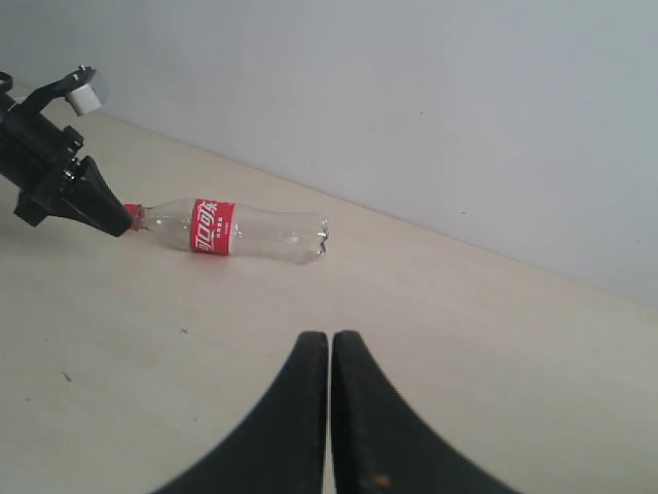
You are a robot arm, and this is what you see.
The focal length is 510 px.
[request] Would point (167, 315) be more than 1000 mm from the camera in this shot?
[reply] No
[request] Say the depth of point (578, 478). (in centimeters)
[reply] Estimated at 42.2 cm.
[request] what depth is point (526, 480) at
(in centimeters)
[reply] About 41.2 cm from the camera.
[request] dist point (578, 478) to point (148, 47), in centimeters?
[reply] About 84.6 cm.
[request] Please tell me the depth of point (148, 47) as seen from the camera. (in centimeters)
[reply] Around 86.4 cm.
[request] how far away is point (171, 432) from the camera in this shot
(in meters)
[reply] Estimated at 0.397 m.
